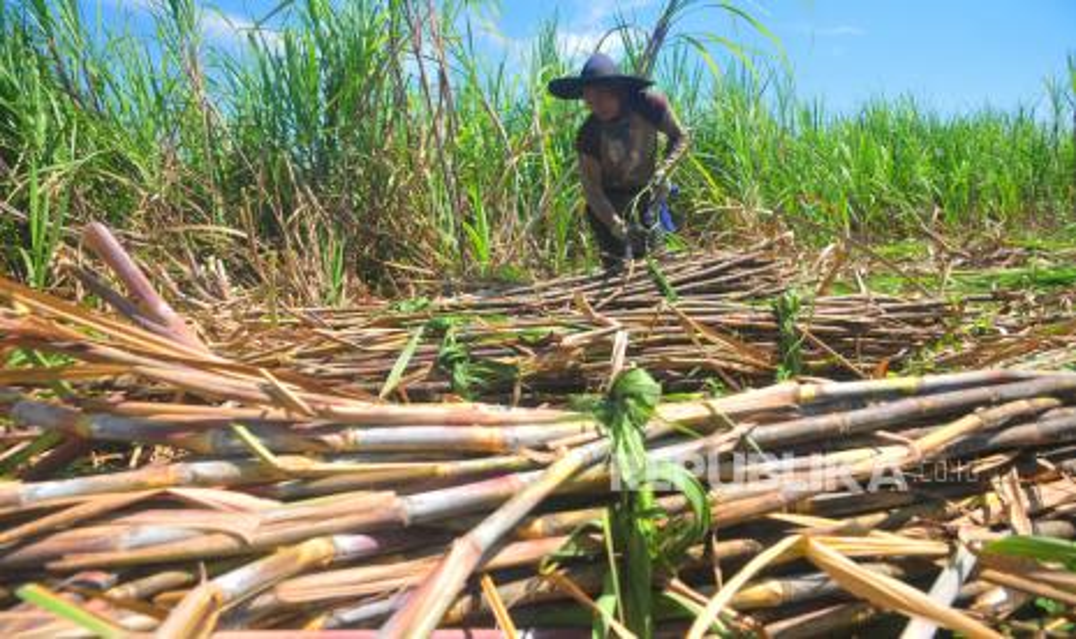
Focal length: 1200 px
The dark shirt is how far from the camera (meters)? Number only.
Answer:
4.71
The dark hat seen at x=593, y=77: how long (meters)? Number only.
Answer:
0.39
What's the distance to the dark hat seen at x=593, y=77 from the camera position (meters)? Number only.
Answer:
4.54
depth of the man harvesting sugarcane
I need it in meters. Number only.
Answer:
4.72
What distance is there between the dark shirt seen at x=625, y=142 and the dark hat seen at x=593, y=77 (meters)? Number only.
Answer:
0.31
